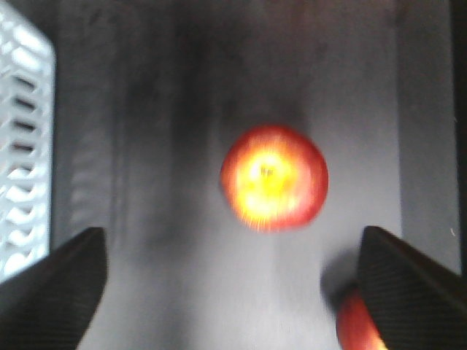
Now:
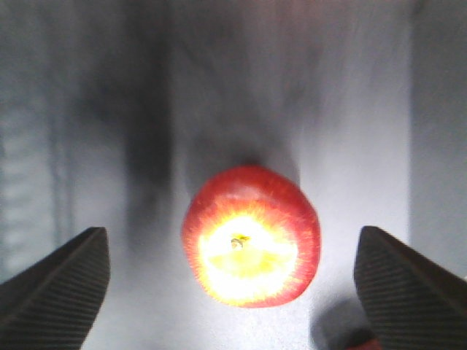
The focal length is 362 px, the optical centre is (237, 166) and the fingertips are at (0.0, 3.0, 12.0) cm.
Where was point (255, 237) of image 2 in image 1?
[278, 167]
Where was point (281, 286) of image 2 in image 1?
[297, 205]
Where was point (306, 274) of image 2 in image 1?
[316, 198]
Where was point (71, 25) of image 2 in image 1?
[135, 27]
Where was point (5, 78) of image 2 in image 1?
[80, 67]
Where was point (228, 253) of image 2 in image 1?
[257, 180]
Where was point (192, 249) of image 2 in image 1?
[230, 178]
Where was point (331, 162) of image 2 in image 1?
[336, 136]
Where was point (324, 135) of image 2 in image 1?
[330, 112]
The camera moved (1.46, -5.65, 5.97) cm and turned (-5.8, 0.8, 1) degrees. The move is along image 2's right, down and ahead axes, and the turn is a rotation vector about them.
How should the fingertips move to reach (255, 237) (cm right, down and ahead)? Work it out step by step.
In image 1: (278, 167)
Lens distortion: small
Corrected for the turn = (278, 167) rotated by (5.8, -0.8, -1) degrees = (273, 130)
Parallax in y = 130 − 237 = -107 px
Pixels from centre = 130 − 166 = -36 px
Depth = (focal length × move down − pixels from centre × move ahead) ÷ parallax = (362 × (-5.65) − (-36) × 5.97) ÷ (-107) = (-2045.3 − (-214.92)) ÷ (-107) = -1830.38 ÷ (-107) = 17.1 cm
Right of the camera = (x − centre x) × depth ÷ focal length = (255 − 237) × 17.1 ÷ 362 = 0.9 cm
Down from the camera = (y − centre y) × depth ÷ focal length = (237 − 166) × 17.1 ÷ 362 = 3.4 cm
Offset = (right, down, depth) − fingertips = (0.9, 3.4, 17.1) − (0.0, 3.0, 12.0) = (0.9, 0.4, 5.1) cm
Would the fingertips close on that exact spot? no
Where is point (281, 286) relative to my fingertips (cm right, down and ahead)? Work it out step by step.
In image 1: (297, 205)
Lens distortion: small
Corrected for the turn = (297, 205) rotated by (5.8, -0.8, -1) degrees = (292, 167)
Parallax in y = 167 − 286 = -119 px
Pixels from centre = 167 − 166 = 1 px
Depth = (focal length × move down − pixels from centre × move ahead) ÷ parallax = (362 × (-5.65) − 1 × 5.97) ÷ (-119) = (-2045.3 − 5.97) ÷ (-119) = -2051.27 ÷ (-119) = 17.2 cm
Right of the camera = (x − centre x) × depth ÷ focal length = (281 − 237) × 17.2 ÷ 362 = 2.1 cm
Down from the camera = (y − centre y) × depth ÷ focal length = (286 − 166) × 17.2 ÷ 362 = 5.7 cm
Offset = (right, down, depth) − fingertips = (2.1, 5.7, 17.2) − (0.0, 3.0, 12.0) = (2.1, 2.7, 5.2) cm
Would the fingertips close on that exact spot? no
